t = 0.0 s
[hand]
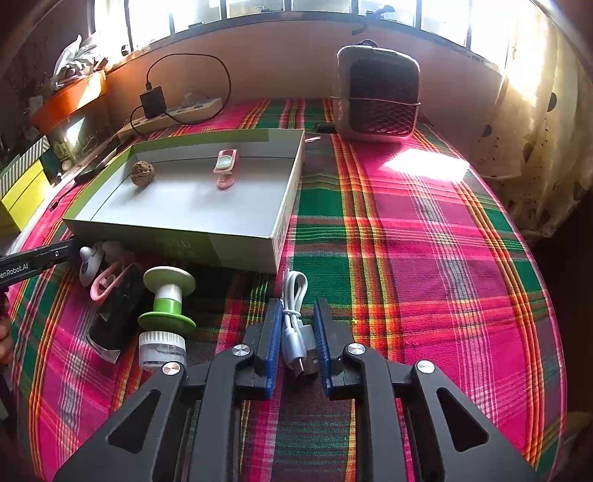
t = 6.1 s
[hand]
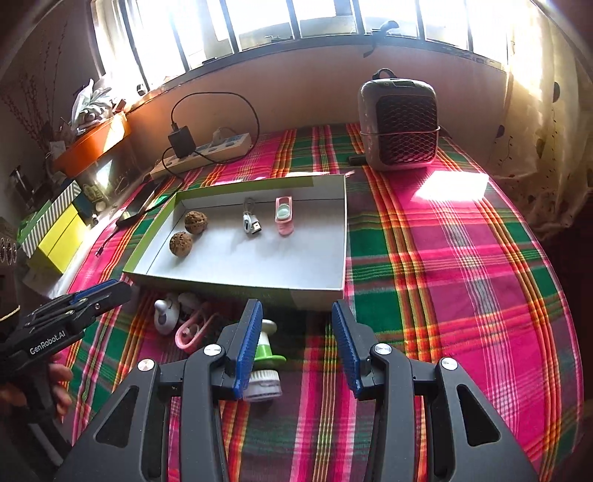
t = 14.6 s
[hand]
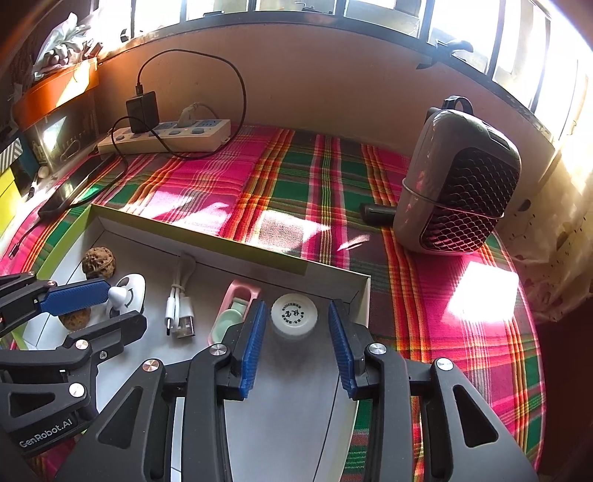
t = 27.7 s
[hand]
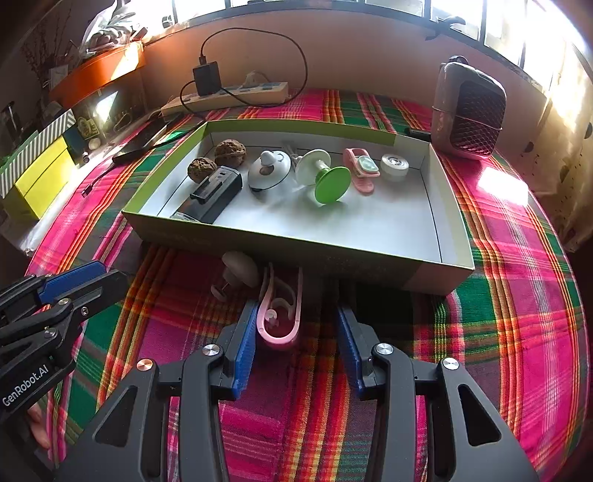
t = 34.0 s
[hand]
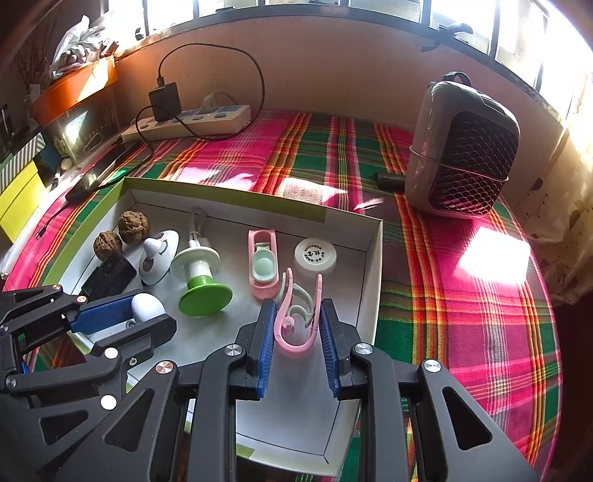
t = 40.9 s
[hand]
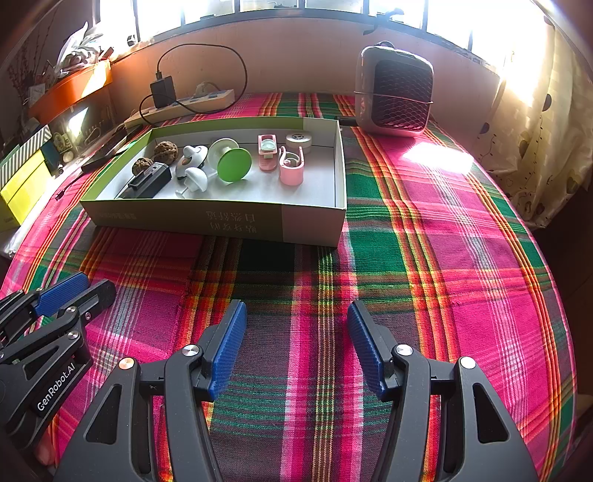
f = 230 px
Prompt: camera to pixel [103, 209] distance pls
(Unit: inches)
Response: The estimated depth of pixel [103, 209] from the camera is 6 in.

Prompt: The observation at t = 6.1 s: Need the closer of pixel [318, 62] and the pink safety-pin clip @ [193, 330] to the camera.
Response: Of pixel [318, 62] and the pink safety-pin clip @ [193, 330], the camera is closer to the pink safety-pin clip @ [193, 330].

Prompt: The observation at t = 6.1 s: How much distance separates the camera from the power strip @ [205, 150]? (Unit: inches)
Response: Measured from the camera, the power strip @ [205, 150] is 17 in away.

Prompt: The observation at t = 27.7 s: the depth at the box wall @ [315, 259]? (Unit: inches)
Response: Measured from the camera, the box wall @ [315, 259] is 5 in away.

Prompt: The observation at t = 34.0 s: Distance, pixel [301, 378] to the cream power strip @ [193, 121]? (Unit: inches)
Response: The real-world distance between pixel [301, 378] and the cream power strip @ [193, 121] is approximately 14 in.

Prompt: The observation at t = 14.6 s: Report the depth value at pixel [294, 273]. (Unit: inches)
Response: The distance from the camera to pixel [294, 273] is 6 in.

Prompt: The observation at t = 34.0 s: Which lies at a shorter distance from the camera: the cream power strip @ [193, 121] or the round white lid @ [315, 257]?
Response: Checking the cream power strip @ [193, 121] against the round white lid @ [315, 257], the one with less depth is the round white lid.

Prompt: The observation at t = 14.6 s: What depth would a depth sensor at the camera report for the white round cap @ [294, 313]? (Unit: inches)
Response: The distance from the camera to the white round cap @ [294, 313] is 5 in.

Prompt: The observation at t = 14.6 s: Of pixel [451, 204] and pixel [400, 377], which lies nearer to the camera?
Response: Depth-wise, of pixel [451, 204] and pixel [400, 377], the nearer is pixel [400, 377].

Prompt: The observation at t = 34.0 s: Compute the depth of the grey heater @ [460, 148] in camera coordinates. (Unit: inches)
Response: The camera sees the grey heater @ [460, 148] at a depth of 5 in.

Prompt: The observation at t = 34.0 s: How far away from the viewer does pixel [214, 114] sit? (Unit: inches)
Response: Pixel [214, 114] is at a depth of 12 in.

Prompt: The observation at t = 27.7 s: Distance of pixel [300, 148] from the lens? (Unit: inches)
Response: Pixel [300, 148] has a depth from the camera of 9 in.

